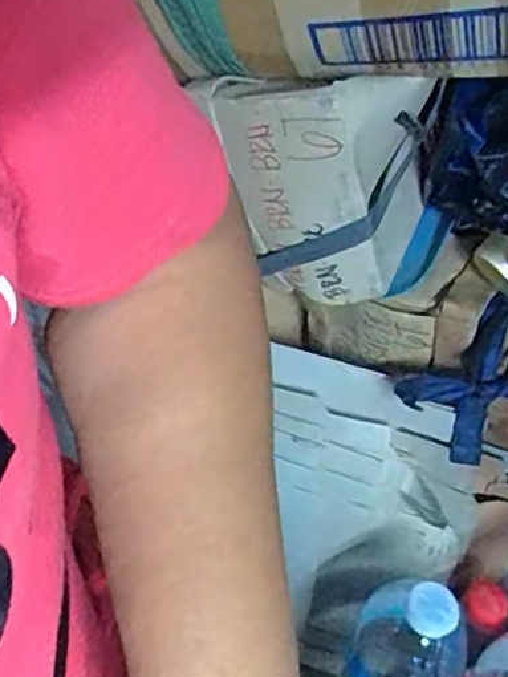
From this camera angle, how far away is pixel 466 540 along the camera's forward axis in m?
0.599

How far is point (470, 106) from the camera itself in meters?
0.497

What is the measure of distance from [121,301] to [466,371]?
34.3cm

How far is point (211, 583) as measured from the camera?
0.741ft

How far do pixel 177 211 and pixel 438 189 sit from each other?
354 millimetres

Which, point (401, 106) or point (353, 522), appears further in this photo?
point (353, 522)

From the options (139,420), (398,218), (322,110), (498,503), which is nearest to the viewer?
(139,420)

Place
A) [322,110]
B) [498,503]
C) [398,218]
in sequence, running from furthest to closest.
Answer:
[498,503], [398,218], [322,110]

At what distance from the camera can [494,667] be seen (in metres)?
0.545

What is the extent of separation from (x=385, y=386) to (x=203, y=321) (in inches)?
12.52

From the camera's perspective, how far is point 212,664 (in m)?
0.215

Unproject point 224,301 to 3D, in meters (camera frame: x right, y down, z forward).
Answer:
(-0.011, -0.014, 0.274)

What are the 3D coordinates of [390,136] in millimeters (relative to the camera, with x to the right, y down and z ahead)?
(87, -130, 470)

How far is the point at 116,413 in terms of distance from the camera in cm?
25.8

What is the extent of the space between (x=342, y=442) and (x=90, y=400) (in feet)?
1.123

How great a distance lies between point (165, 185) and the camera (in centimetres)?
24.8

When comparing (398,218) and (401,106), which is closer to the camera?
(401,106)

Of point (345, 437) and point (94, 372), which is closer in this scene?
point (94, 372)

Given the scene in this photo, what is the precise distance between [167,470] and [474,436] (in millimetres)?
361

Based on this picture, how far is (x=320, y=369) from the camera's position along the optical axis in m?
0.572

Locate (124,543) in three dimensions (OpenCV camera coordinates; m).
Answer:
(-0.042, 0.065, 0.244)

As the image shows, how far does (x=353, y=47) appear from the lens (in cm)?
43.8

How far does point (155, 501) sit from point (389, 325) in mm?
336
